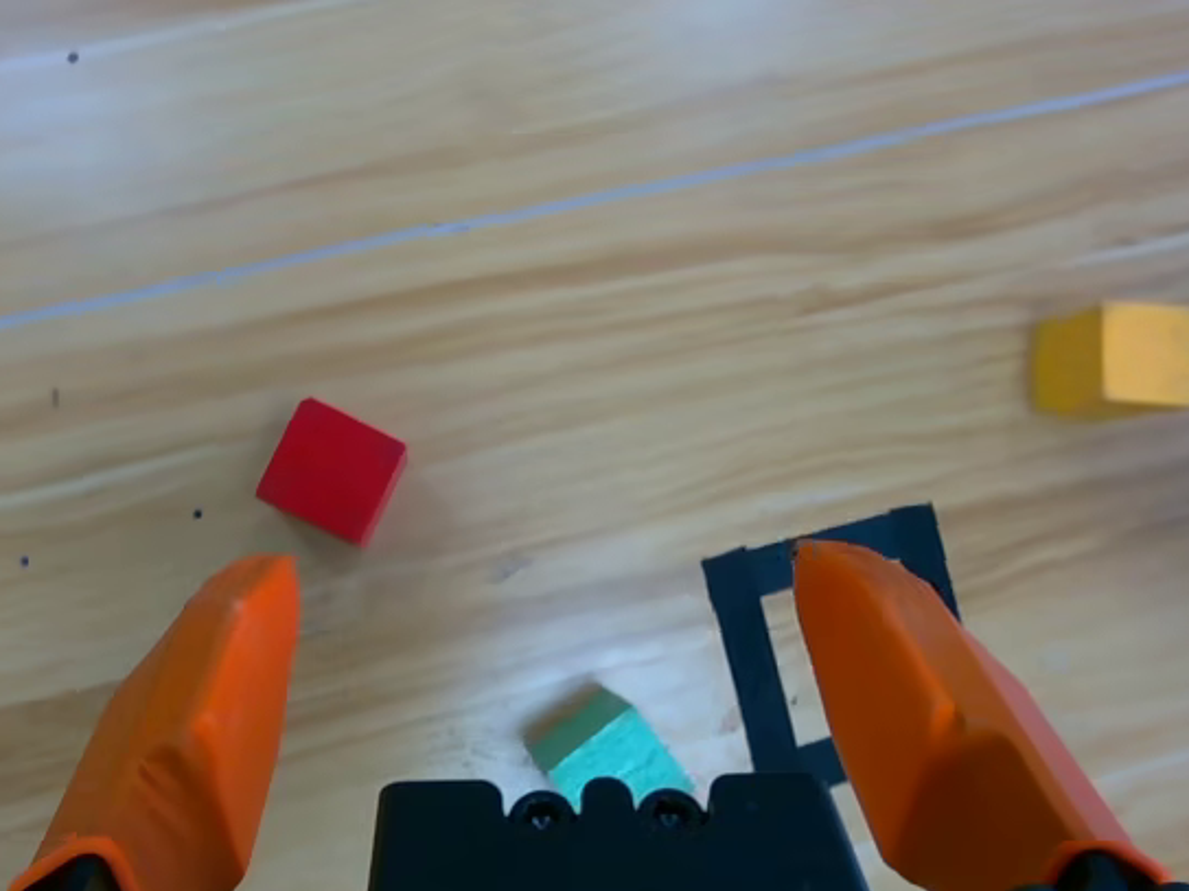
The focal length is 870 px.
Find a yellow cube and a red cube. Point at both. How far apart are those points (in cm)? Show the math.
Yellow cube: at (1122, 360), depth: about 32.6 cm
Red cube: at (333, 469), depth: about 29.7 cm
Offset in the image plane: about 29.8 cm
Depth offset = 32.6 - 29.7 = 2.9 cm
Total distance = sqrt(offset in the image plane^2 + depth offset^2) = sqrt(29.8^2 + 2.9^2) = 29.9 cm
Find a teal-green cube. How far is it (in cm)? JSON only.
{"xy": [601, 738], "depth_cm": 29.9}
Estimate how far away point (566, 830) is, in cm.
8.0
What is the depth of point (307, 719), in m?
0.331
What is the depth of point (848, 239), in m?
0.359
